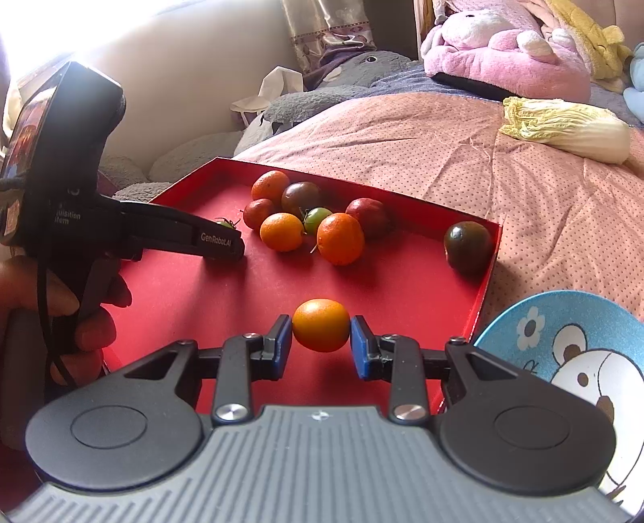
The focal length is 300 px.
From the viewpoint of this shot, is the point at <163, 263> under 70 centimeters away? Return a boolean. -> true
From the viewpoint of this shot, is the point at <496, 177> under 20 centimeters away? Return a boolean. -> false
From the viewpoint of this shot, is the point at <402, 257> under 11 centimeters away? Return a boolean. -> false
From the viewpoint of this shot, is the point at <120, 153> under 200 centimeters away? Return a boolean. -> true
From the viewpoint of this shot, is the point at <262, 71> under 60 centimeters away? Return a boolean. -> false
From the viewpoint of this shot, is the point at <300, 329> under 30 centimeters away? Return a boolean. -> true
